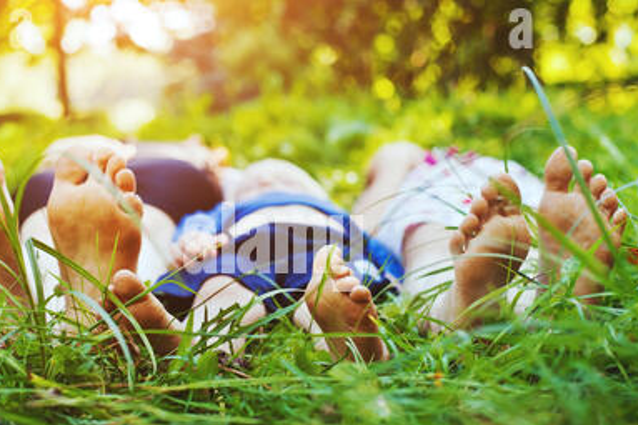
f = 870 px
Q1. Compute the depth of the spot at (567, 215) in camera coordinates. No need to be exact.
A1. 102cm.

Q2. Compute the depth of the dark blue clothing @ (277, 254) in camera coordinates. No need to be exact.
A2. 130cm.

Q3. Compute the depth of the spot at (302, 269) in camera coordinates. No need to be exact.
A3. 125cm.

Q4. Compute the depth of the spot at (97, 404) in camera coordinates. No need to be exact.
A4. 87cm.

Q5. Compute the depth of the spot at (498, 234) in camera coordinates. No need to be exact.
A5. 103cm.

